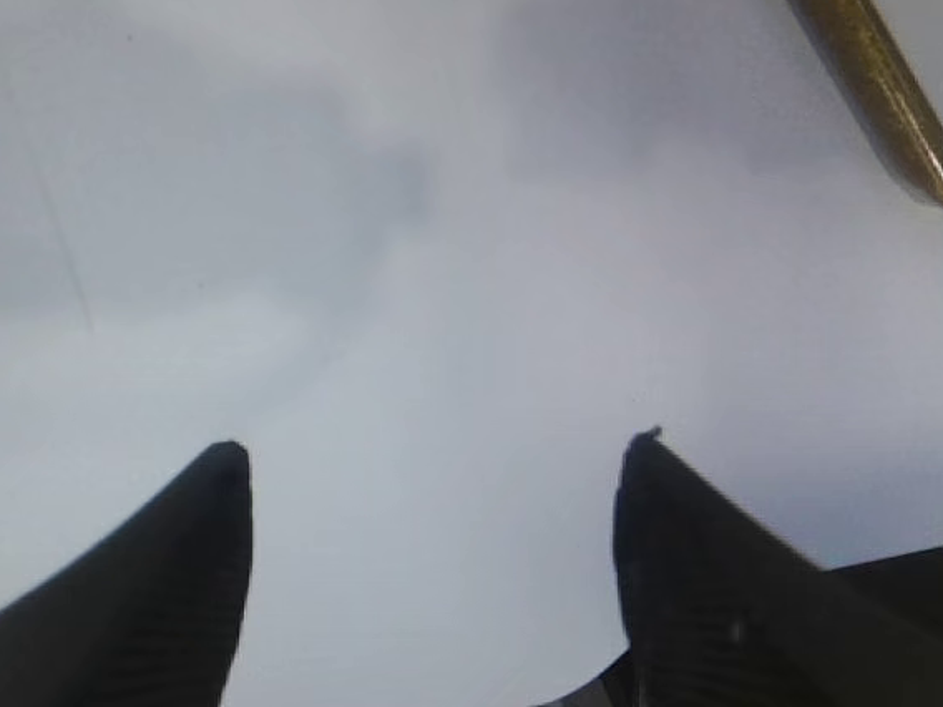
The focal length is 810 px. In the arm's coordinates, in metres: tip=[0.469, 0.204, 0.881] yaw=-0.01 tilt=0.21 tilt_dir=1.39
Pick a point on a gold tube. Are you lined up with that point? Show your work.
Gold tube: at (860, 53)
Going straight down, the gripper lands at: (415, 332)
Gap right in the picture ≈ 0.112 m
Gap up in the picture ≈ 0.075 m
Picture right, in the arm's axes = (cos(yaw), sin(yaw)) = (cos(-0.01), sin(-0.01)) = (1.000, -0.010)
Picture up, in the arm's axes = (-sin(yaw), cos(yaw)) = (0.010, 1.000)
Move = gap right · picture right + gap up · picture up = 0.112 · (1.000, -0.010) + 0.075 · (0.010, 1.000) = (0.113, 0.074) m
New position = tip + move = (0.469, 0.204) + (0.113, 0.074) = (0.582, 0.278) m
Length of the move = √(0.113² + 0.074²) = 0.135 m
Lined up (within 0.02 m)? 0.135 ≥ 0.02, so no
